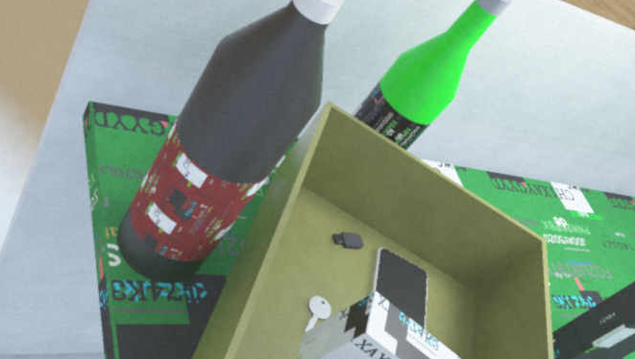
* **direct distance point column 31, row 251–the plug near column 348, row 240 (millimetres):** 546
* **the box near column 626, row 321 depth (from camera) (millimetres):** 755
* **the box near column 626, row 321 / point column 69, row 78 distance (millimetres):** 697
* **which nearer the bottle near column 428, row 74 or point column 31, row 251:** bottle near column 428, row 74
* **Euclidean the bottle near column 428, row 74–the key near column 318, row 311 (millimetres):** 270
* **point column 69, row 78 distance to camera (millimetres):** 761
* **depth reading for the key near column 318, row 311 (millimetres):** 675
